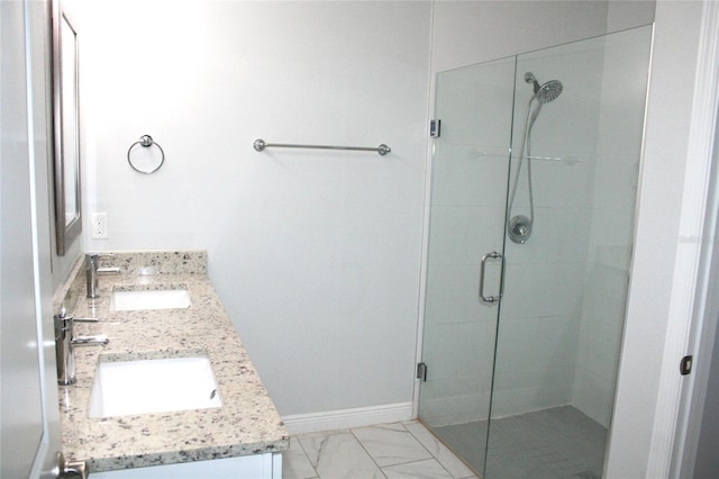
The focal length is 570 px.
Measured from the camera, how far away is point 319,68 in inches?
109

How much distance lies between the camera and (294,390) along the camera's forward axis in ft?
9.71

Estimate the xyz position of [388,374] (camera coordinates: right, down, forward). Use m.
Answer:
(0.16, 0.74, 3.14)

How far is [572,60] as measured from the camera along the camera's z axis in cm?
235

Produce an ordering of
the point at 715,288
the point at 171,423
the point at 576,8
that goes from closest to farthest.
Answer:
1. the point at 171,423
2. the point at 715,288
3. the point at 576,8

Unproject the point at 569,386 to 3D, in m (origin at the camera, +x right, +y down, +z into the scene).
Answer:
(0.88, 0.62, 2.42)

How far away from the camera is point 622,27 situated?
10.6 ft

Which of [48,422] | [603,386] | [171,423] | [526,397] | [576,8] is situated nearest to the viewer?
[48,422]

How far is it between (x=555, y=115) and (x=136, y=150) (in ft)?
5.96

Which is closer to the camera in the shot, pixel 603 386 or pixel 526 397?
pixel 603 386

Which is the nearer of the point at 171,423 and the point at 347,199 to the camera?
the point at 171,423

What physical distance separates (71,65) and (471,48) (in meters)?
1.90

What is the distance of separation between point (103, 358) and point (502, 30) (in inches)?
99.9

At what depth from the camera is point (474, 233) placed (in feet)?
9.23

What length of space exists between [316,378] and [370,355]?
31cm

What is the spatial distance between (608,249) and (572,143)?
0.47 metres

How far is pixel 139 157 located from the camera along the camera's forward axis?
2520mm

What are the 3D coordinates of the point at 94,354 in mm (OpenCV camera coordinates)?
(-725, 316, 1570)

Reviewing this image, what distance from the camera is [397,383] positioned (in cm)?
317

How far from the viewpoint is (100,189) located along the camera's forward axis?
2.47 m

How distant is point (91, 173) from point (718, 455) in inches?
100

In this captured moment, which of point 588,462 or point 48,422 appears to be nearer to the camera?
point 48,422

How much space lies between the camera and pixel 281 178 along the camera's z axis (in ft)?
9.08
